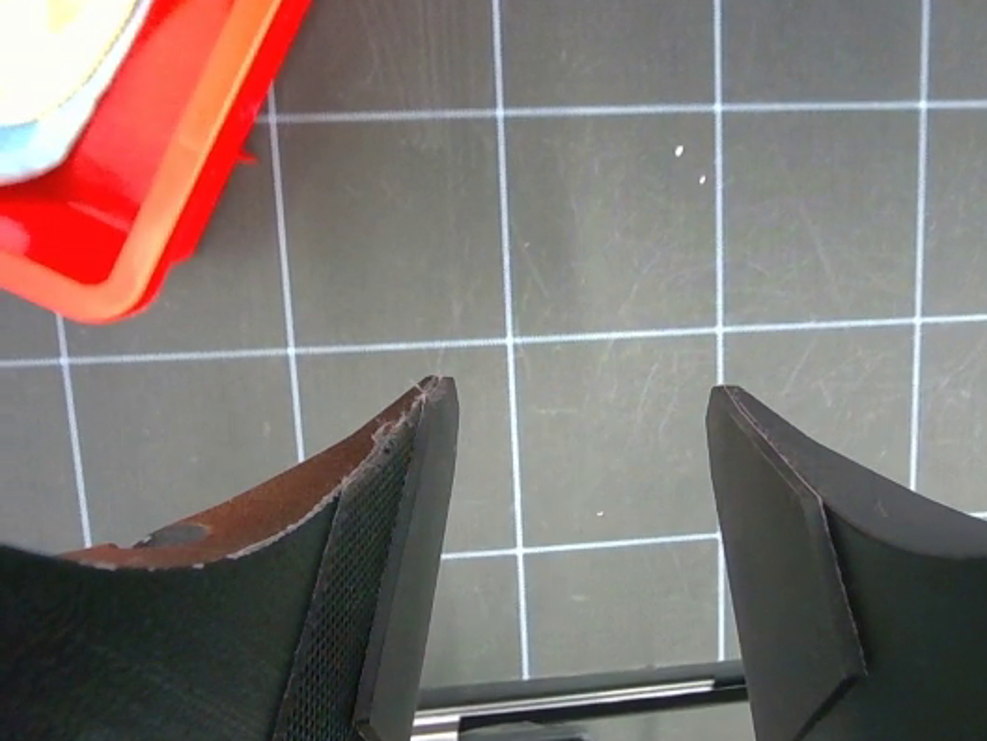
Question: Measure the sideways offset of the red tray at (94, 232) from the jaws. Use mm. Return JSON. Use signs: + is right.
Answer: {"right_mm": -213}

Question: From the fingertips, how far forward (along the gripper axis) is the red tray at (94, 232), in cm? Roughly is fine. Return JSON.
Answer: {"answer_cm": 14}

